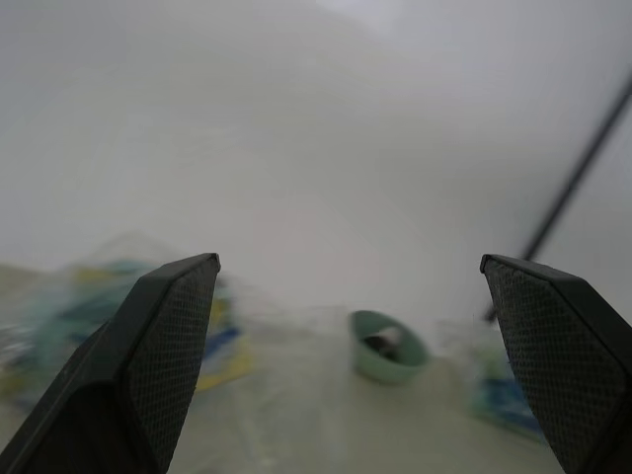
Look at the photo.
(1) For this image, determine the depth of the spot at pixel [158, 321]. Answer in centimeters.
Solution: About 6.8 cm from the camera.
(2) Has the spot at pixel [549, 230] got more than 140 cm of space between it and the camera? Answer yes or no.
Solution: no
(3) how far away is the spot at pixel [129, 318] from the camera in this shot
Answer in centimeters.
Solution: 6.7 cm or so.
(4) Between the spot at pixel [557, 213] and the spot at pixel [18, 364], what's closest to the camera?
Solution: The spot at pixel [18, 364] is closer.
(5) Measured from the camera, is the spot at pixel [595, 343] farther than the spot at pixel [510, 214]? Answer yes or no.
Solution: no
